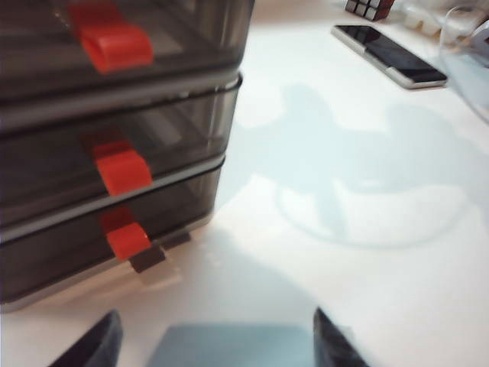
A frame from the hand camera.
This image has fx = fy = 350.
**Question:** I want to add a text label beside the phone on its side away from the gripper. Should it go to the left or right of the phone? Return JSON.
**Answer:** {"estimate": "right"}

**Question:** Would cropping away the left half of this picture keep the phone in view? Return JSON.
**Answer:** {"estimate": "yes"}

